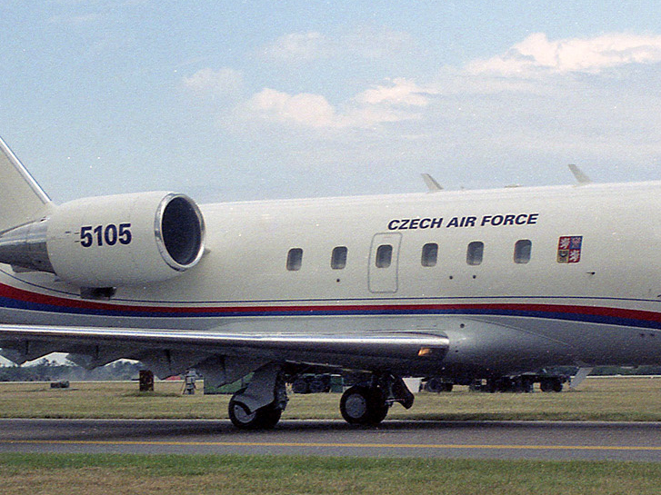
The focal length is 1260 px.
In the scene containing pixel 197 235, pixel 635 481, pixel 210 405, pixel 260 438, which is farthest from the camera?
pixel 210 405

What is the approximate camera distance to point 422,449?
17214mm

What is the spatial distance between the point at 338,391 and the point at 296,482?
36810 millimetres

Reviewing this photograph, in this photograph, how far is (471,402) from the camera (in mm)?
36317

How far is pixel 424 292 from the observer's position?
22659mm

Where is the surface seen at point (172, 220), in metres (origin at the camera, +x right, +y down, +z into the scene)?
(-3.21, -0.55, 25.60)

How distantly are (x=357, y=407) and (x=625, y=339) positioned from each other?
5.57 m

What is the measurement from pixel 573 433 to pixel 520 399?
1998 centimetres

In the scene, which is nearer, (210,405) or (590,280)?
(590,280)

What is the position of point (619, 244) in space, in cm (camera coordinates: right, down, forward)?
(478, -5, 2084)

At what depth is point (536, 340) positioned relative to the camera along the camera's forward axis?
70.5ft

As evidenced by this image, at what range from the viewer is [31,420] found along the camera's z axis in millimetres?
28245

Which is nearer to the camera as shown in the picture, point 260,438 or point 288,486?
point 288,486

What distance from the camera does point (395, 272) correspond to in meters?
23.1

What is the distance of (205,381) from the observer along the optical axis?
23.6 m

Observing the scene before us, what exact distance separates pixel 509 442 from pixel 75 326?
11.5 m

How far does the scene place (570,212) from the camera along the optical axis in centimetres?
2163

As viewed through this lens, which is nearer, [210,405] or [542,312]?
[542,312]

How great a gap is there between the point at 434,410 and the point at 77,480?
17.8 m

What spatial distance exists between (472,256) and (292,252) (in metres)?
3.99

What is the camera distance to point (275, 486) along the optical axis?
41.1 ft

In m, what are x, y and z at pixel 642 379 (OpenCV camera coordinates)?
(18.09, 7.64, 73.32)

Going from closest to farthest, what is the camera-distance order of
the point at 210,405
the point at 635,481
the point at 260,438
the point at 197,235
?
the point at 635,481, the point at 260,438, the point at 197,235, the point at 210,405
